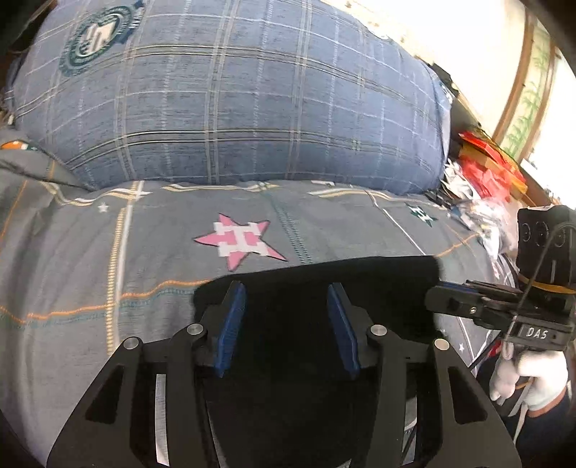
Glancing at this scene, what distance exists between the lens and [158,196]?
297 millimetres

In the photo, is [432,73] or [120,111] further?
[432,73]

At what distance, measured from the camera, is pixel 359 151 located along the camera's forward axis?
1.547ft

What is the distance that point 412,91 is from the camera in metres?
0.46

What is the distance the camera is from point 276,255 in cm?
26.0

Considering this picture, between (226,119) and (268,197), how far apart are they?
154mm

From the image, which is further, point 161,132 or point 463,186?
point 463,186

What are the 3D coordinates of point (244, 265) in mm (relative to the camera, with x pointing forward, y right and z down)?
(237, -44, 31)

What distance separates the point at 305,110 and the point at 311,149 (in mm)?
83

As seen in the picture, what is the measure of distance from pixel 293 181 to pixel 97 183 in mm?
378

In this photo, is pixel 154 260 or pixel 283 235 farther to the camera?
pixel 283 235

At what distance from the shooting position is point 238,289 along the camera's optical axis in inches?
4.23

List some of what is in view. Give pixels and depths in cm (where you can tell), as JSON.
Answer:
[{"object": "large blue plaid pillow", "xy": [233, 107], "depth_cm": 32.2}, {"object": "grey patterned bed cover", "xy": [90, 259]}]

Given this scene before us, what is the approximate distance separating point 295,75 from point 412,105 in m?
0.38

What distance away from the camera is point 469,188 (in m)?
0.60

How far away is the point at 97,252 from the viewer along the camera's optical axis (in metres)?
0.19

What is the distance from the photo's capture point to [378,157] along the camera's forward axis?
502 mm

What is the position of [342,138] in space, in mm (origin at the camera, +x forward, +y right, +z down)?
(437, 123, -212)
